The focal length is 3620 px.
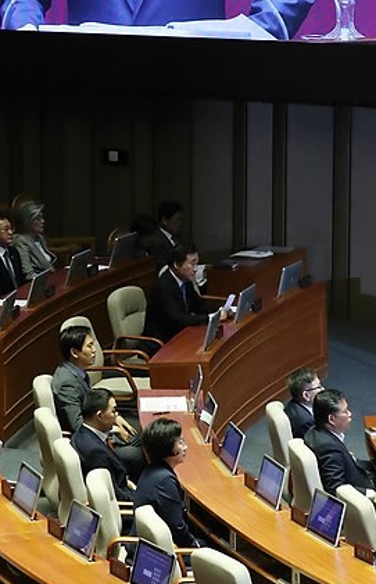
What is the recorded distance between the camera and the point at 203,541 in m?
16.6

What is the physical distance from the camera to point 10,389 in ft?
68.9

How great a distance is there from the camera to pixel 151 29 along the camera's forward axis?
26.7m

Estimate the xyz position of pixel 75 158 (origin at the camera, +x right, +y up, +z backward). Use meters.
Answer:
(-0.96, 1.13, -30.75)

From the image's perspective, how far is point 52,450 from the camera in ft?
55.0

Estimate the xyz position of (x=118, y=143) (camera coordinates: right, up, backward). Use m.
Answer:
(-0.58, 1.25, -30.32)

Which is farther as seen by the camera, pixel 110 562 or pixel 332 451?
pixel 332 451

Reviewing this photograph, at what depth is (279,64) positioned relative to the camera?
85.3ft

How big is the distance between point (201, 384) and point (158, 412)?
0.91 meters

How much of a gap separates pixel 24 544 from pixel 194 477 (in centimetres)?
193

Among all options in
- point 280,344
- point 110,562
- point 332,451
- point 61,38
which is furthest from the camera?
point 61,38

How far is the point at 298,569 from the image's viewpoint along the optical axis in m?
14.4

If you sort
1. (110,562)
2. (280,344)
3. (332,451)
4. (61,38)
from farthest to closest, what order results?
1. (61,38)
2. (280,344)
3. (332,451)
4. (110,562)

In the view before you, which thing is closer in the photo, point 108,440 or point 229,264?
point 108,440

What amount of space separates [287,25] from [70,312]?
138 inches

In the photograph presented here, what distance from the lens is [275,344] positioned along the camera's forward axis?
22.8 m

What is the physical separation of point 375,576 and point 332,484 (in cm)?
285

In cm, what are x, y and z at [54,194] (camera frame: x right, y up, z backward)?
(-114, 83, -3106)

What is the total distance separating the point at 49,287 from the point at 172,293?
95 cm

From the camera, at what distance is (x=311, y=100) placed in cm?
2630

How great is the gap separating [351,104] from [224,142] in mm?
2285

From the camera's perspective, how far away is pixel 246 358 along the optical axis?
21834mm
